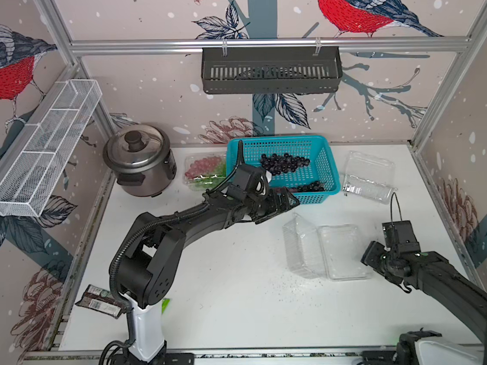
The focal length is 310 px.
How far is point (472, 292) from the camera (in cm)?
51.9
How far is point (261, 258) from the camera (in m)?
0.938
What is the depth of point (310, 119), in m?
1.206
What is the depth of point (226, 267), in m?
0.922
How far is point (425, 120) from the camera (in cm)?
117.7
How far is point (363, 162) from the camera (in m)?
1.184
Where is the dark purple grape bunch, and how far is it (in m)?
(275, 164), 1.129 m
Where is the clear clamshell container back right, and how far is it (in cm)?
(369, 177), 113.4 cm
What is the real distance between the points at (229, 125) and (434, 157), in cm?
77.4
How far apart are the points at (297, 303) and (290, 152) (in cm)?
52.5
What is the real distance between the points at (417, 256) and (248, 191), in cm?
39.1
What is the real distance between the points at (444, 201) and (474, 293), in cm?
68.7
